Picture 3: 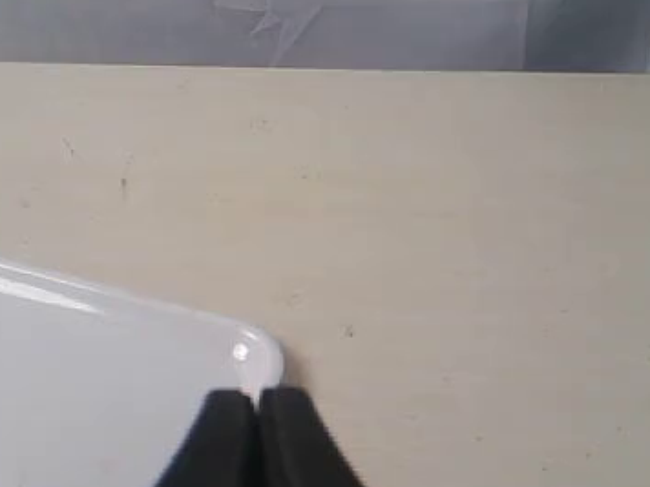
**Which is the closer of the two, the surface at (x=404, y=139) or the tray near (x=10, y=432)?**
tray near (x=10, y=432)

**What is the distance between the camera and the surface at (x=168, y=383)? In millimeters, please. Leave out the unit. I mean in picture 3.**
378

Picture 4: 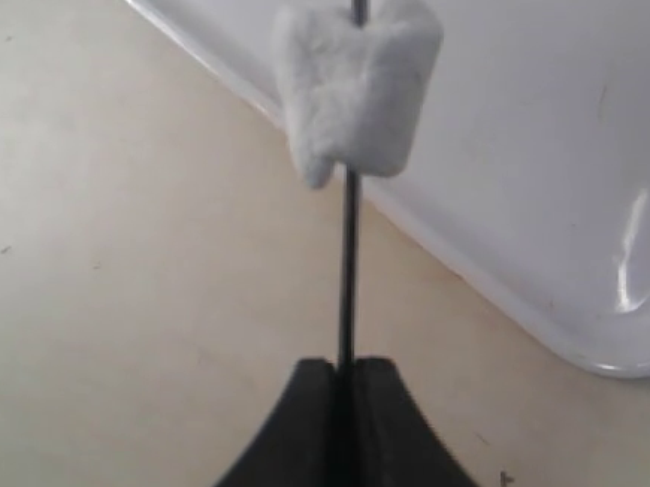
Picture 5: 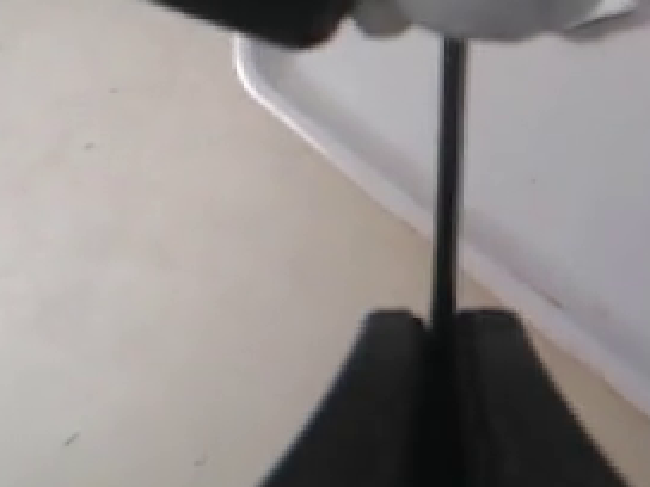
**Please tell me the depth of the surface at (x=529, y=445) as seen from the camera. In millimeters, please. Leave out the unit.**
91

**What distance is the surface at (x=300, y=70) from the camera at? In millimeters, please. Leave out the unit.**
357

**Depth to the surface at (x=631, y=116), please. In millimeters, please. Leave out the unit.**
316

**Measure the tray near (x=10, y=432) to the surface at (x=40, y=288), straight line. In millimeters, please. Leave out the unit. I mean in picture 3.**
92

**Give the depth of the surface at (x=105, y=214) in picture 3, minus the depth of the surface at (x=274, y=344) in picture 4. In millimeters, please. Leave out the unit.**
229

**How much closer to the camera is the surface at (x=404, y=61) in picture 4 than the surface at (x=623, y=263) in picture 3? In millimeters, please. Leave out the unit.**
374

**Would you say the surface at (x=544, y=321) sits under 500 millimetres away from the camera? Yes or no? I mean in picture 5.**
Yes.

